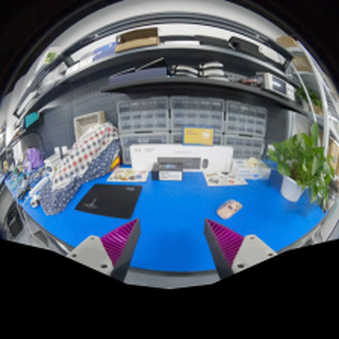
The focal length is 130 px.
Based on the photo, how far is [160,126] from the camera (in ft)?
2.205

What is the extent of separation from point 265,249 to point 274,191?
2.010 feet

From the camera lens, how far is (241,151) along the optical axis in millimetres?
698

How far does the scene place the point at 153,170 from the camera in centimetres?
61.1

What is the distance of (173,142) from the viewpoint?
703 mm

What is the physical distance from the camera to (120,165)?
2.565ft

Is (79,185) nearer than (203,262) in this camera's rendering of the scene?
No

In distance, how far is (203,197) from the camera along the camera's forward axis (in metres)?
0.500

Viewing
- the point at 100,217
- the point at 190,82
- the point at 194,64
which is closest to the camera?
the point at 100,217

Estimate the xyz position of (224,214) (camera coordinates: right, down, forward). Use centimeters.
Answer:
(18.2, 15.0, 39.6)

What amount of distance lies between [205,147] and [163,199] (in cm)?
32.4

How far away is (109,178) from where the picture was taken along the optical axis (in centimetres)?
65.8

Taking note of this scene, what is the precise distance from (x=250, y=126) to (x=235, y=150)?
17.4 cm

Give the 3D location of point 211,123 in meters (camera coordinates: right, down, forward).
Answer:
(0.217, -0.240, 0.644)

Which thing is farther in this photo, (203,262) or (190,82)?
(190,82)

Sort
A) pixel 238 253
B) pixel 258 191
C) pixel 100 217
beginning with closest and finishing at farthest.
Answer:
pixel 238 253 → pixel 100 217 → pixel 258 191

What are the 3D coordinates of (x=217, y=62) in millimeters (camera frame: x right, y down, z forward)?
(240, -538, 469)

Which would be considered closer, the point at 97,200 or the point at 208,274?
the point at 208,274

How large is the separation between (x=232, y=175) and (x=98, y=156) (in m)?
0.719

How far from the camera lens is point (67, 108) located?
78.3 centimetres

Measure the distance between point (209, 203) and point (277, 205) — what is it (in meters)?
0.317

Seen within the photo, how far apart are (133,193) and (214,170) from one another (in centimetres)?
42.6

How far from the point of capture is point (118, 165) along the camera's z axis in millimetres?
766
